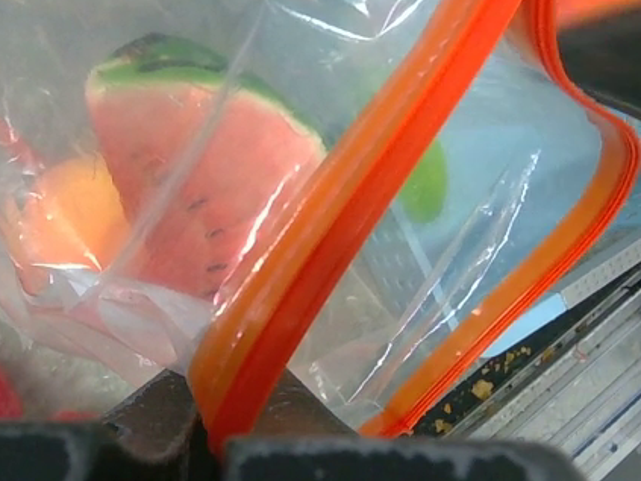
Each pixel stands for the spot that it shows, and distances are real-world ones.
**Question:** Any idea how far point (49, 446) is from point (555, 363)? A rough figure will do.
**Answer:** 43 cm

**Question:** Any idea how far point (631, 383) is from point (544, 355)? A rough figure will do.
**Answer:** 7 cm

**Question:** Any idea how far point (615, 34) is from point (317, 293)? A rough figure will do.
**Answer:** 11 cm

